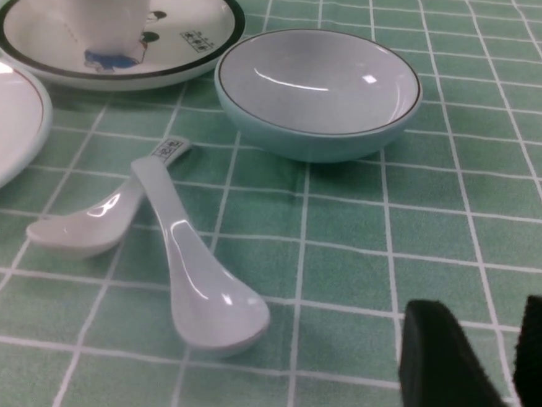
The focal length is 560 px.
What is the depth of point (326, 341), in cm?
26.1
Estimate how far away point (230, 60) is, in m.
0.367
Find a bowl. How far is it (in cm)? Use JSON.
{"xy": [320, 90], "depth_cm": 42.2}
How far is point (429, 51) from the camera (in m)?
0.480
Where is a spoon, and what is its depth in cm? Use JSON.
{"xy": [218, 308], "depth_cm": 25.3}
